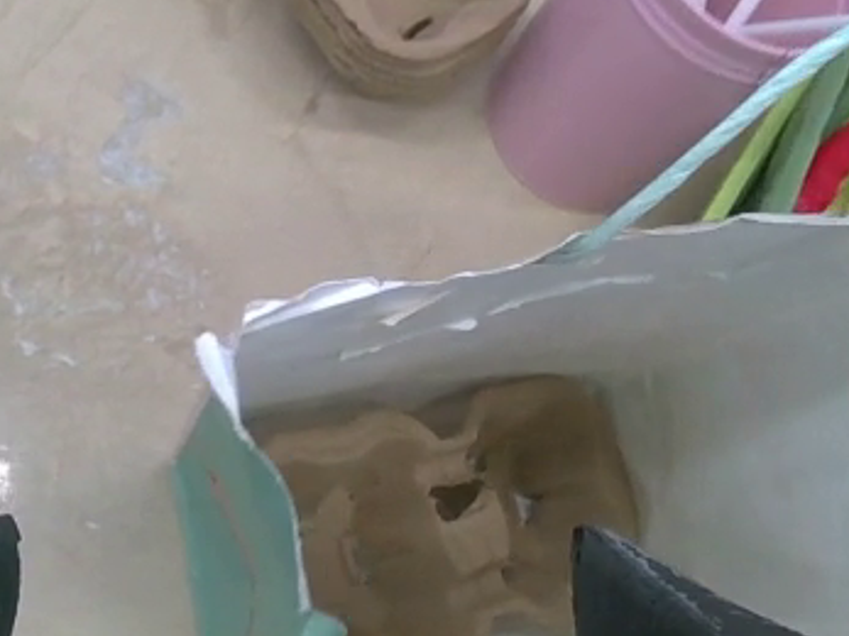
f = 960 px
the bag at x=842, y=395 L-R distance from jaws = 167 millimeters to the right
